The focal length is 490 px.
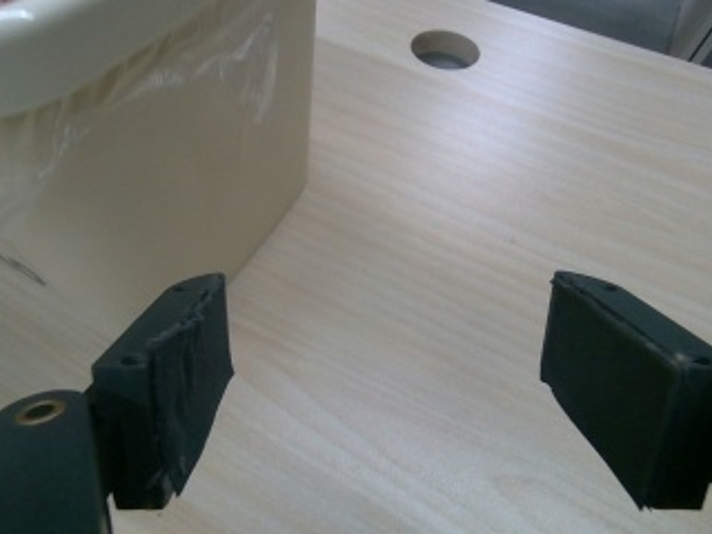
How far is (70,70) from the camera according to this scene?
0.10 meters

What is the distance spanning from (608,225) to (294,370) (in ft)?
0.61

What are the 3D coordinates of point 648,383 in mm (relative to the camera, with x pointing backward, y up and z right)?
(-71, -17, 42)

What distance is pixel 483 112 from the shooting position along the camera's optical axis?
0.31m

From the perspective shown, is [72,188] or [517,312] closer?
[72,188]

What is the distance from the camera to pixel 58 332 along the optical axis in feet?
0.69

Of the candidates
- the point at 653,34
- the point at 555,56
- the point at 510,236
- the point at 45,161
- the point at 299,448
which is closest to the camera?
the point at 45,161

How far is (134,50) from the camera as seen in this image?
110mm

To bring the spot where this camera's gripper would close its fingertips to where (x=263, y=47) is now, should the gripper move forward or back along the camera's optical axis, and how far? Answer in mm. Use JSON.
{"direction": "forward", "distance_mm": 46}

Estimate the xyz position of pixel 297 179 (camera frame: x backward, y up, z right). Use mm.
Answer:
(-248, 45, -30)

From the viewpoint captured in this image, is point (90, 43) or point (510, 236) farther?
point (510, 236)

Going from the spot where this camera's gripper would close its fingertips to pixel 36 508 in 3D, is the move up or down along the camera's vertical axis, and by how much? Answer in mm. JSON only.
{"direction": "down", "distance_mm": 17}

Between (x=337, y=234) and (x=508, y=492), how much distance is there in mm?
139

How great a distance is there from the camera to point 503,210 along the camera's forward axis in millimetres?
268

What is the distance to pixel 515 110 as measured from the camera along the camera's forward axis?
12.43 inches

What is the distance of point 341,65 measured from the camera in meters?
0.33

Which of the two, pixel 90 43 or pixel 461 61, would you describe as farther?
pixel 461 61

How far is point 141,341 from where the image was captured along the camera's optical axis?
6.9 cm

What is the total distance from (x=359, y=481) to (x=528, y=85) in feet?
0.91

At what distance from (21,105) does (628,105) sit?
0.35 metres

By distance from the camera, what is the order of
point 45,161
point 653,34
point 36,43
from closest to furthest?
point 36,43 → point 45,161 → point 653,34

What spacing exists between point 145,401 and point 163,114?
93 millimetres

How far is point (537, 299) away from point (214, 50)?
181mm

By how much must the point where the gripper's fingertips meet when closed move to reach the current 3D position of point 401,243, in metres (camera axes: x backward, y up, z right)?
(-0.138, 0.019, 0.018)

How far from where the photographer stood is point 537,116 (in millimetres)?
314

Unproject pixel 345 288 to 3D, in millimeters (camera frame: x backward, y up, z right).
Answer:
(-233, -10, -5)

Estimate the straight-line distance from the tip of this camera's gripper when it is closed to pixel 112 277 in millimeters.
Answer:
102
